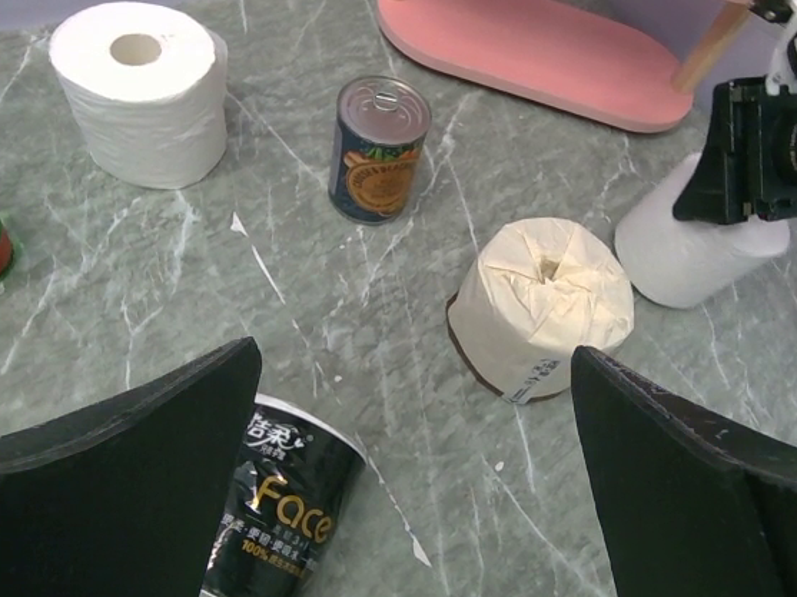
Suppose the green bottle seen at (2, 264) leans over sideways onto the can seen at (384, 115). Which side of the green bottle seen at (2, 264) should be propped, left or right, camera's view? right
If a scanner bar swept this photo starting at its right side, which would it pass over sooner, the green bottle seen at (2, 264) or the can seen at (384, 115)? the can
